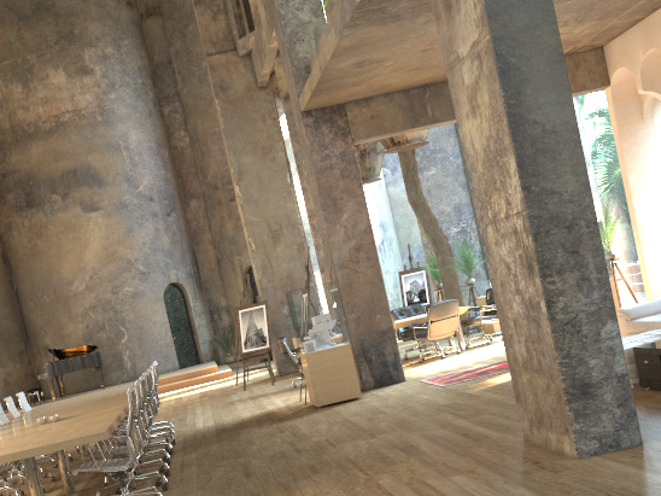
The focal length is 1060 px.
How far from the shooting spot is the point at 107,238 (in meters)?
27.3

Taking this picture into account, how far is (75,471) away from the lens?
8.23 metres

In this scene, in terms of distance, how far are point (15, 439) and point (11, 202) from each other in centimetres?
1975

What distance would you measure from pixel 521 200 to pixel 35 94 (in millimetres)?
22557

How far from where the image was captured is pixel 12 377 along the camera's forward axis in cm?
2769

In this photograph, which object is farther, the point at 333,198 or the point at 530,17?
the point at 333,198

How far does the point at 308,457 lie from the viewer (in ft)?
30.9

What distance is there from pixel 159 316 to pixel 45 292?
3.05 m

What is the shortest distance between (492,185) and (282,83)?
1568 centimetres

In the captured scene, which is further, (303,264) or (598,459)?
(303,264)

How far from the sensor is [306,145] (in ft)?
47.9

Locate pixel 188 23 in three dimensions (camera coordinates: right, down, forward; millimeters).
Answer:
(-3762, -5853, 28828)

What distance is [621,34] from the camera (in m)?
14.5

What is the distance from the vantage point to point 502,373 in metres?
12.8

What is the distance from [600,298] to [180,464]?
18.3ft

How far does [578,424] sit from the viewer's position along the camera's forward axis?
6.83 metres

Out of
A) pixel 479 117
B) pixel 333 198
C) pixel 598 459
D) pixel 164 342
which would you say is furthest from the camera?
pixel 164 342

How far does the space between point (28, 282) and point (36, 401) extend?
128 inches

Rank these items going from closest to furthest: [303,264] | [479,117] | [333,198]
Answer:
[479,117], [333,198], [303,264]

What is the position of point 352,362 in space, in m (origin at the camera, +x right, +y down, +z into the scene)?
(0.28, 1.46, 13.48)

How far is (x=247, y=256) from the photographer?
28444 millimetres

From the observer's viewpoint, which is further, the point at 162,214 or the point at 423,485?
the point at 162,214

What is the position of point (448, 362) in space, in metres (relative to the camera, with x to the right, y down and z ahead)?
(1.76, 1.73, 15.93)
